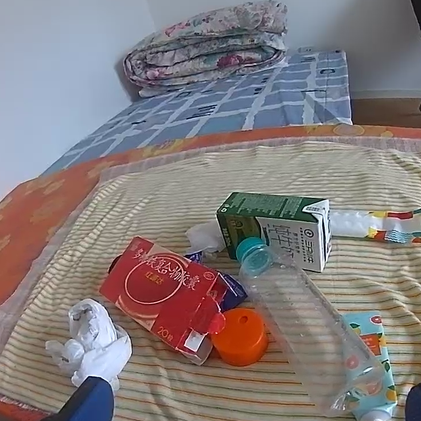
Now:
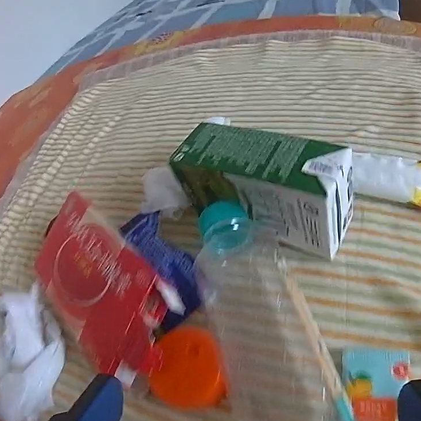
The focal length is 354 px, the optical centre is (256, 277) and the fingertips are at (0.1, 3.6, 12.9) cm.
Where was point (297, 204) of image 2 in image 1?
[300, 232]
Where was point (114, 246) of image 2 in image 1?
[182, 263]
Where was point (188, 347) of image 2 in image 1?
[240, 317]
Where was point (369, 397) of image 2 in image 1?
[360, 335]
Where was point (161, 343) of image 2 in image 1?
[223, 314]
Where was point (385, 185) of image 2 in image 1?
[350, 228]
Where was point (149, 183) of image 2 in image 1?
[193, 234]
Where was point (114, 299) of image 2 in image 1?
[186, 292]
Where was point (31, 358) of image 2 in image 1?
[109, 342]
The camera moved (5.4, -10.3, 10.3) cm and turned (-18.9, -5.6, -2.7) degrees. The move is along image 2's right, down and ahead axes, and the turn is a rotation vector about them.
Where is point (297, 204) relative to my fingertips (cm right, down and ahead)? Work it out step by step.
Same point in image 1: (300, 232)
Lens distortion: small
Corrected for the turn = (300, 232) rotated by (18.9, 5.6, 2.7) degrees = (348, 104)
Parallax in y = 104 - 204 = -100 px
Pixels from centre = 104 - 277 = -173 px
Depth = (focal length * move down - pixels from centre * move ahead) / parallax = (354 * (-10.3) - (-173) * 10.3) / (-100) = (-3646.2 - (-1781.9)) / (-100) = -1864.3 / (-100) = 18.6 cm
Right of the camera = (x - centre x) * depth / focal length = (297 - 256) * 18.6 / 354 = 2.2 cm
Down from the camera = (y - centre y) * depth / focal length = (204 - 277) * 18.6 / 354 = -3.8 cm
Offset = (right, down, depth) - fingertips = (2.2, -3.8, 18.6) - (0.1, 3.6, 12.9) = (2.1, -7.4, 5.7) cm
Is that point where the fingertips would close? no
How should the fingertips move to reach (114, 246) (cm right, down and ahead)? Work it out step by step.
Same point in image 1: (182, 263)
Lens distortion: large, but it has little effect on this depth
Corrected for the turn = (182, 263) rotated by (18.9, 5.6, 2.7) degrees = (217, 138)
Parallax in y = 138 - 246 = -108 px
Pixels from centre = 138 - 277 = -139 px
Depth = (focal length * move down - pixels from centre * move ahead) / parallax = (354 * (-10.3) - (-139) * 10.3) / (-108) = (-3646.2 - (-1431.7)) / (-108) = -2214.5 / (-108) = 20.5 cm
Right of the camera ≈ -8.8 cm
Down from the camera ≈ -1.9 cm
Offset = (right, down, depth) - fingertips = (-8.8, -1.9, 20.5) - (0.1, 3.6, 12.9) = (-8.9, -5.5, 7.6) cm
Is that point where the fingertips would close? no
